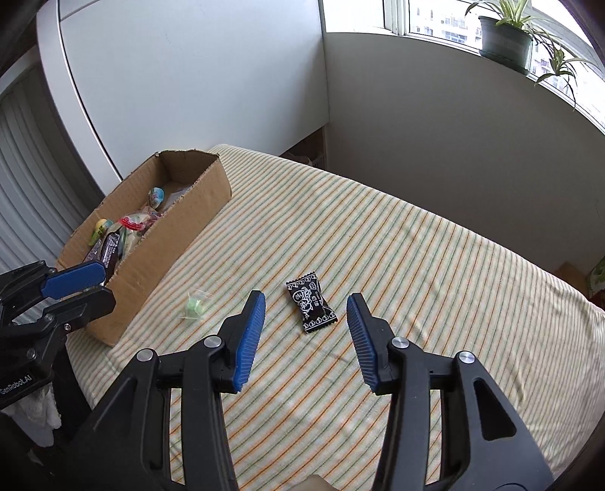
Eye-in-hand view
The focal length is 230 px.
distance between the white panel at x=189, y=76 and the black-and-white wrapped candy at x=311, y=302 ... 16 in
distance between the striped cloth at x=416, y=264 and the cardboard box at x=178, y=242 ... 10 in
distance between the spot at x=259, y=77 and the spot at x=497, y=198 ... 27 in
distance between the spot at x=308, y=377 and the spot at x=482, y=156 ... 25 in
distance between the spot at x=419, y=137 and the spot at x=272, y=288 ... 23 in
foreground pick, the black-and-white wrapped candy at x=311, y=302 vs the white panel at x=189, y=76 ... the black-and-white wrapped candy
